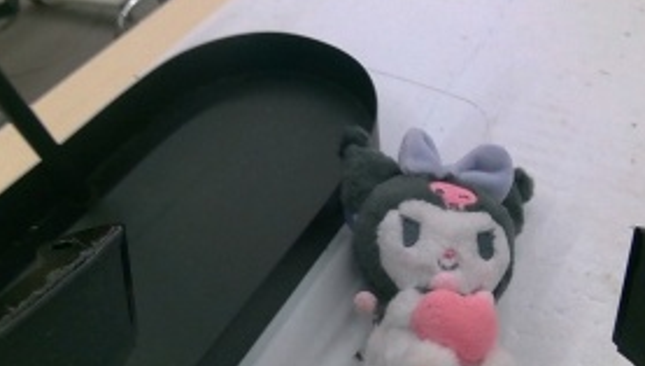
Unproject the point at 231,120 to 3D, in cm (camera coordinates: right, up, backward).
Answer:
(-5.7, 3.9, -32.0)

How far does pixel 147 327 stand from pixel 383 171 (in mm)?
132

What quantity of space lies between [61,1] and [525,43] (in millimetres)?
1840

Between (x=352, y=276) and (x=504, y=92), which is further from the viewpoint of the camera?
(x=504, y=92)

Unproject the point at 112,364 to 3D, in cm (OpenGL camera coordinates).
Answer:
(-3.5, -3.0, -8.2)

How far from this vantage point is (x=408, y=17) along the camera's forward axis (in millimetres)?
366

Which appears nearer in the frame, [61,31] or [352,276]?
[352,276]

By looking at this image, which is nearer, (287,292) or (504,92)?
(287,292)

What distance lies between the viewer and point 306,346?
219mm

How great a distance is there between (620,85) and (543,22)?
73 millimetres

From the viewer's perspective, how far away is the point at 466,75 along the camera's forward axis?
31.8 cm

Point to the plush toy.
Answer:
[436, 287]

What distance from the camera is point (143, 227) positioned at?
0.275 meters

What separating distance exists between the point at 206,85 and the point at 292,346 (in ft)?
0.630

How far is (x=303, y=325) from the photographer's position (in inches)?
8.88

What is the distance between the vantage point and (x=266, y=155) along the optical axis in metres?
0.296

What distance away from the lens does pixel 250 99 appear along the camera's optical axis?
33.0 cm

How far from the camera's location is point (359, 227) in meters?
0.201

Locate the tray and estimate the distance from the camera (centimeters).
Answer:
(215, 159), 30.0 centimeters
